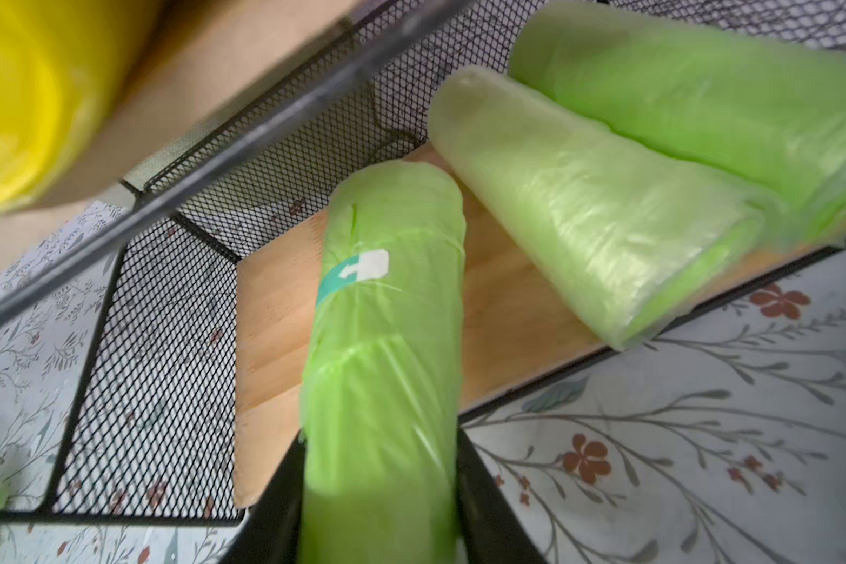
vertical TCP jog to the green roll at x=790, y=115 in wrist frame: up 3 inches
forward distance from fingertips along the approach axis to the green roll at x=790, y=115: 2 inches
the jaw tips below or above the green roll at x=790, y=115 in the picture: below
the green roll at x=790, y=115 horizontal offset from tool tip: right 5 inches
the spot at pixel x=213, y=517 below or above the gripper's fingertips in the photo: below
